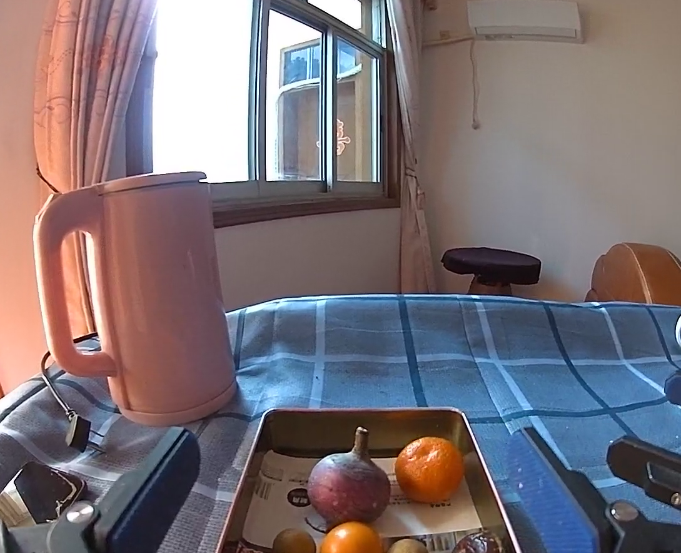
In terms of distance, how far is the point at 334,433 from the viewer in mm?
272

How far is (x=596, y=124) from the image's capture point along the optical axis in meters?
1.958

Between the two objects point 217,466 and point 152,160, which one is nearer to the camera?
point 217,466

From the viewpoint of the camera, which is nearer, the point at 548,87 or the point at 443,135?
the point at 548,87

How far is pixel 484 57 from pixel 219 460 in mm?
2845

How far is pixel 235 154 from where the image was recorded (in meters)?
1.434

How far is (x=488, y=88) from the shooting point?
230.0 cm

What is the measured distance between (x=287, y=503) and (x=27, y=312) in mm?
944

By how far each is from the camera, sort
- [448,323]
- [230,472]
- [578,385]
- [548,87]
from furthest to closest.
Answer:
[548,87]
[448,323]
[578,385]
[230,472]

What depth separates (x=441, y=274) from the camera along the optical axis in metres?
2.621

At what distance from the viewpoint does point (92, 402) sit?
0.325 meters

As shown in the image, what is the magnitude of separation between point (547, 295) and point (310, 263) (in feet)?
5.528

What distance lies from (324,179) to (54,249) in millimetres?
1760

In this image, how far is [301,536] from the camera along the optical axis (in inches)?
6.91

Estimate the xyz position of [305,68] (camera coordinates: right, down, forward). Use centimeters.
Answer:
(-17.9, -105.2, 171.7)

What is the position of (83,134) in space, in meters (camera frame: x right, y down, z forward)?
(-0.613, -0.361, 0.724)

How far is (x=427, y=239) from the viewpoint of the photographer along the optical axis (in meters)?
2.549

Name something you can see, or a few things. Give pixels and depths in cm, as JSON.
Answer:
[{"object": "tin", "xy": [262, 520], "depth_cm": 20.5}, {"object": "cloth", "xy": [487, 358], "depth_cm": 42.2}, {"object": "kettle", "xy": [156, 301], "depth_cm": 30.9}]
